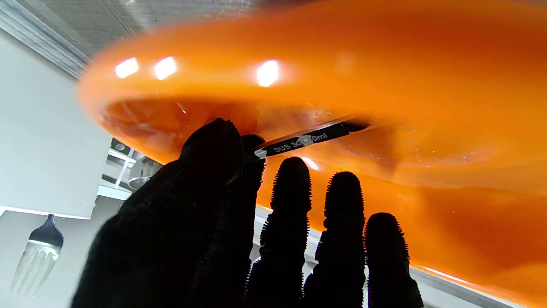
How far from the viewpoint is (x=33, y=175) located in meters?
0.14

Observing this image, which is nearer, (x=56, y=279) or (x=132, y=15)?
(x=132, y=15)

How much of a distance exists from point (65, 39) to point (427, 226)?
250 mm

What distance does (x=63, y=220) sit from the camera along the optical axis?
485 mm

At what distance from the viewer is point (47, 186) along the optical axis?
5.72 inches

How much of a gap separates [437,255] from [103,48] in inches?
8.76

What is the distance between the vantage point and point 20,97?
13.5cm

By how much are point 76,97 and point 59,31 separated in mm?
42

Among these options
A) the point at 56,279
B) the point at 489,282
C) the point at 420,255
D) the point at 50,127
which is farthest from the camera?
the point at 56,279

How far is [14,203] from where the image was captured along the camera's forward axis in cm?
12.9

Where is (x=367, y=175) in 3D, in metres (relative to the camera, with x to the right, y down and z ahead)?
(0.058, 0.007, 0.136)

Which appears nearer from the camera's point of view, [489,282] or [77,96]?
[489,282]

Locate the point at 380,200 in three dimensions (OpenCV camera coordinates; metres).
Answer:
(0.067, 0.022, 0.137)

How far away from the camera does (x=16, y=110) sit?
0.13m

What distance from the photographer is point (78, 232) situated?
0.47 m

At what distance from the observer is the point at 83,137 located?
0.557 ft

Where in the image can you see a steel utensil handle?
(314, 137)

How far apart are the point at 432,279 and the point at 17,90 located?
48.1 cm
